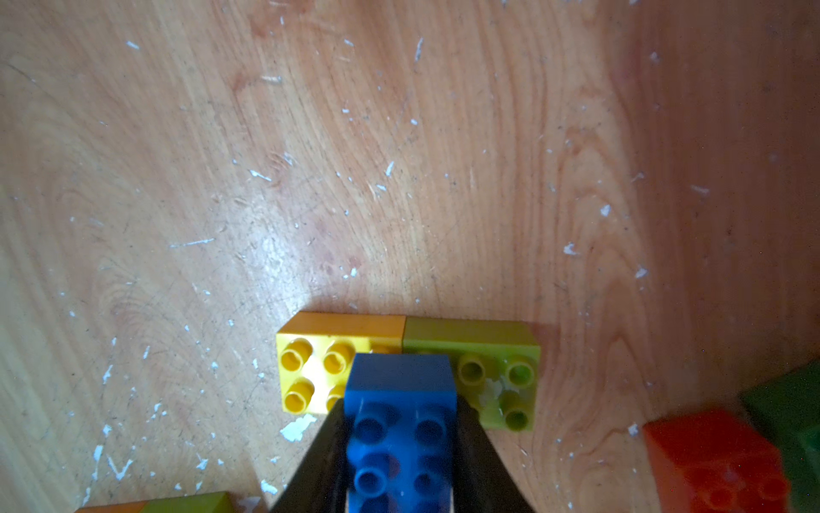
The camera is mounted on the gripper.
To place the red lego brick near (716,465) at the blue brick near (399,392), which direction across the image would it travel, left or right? left
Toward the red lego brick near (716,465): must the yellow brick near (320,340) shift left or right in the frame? right
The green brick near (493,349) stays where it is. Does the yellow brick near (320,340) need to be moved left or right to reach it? right
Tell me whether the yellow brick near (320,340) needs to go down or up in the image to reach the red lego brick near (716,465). down
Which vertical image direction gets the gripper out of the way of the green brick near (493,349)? down
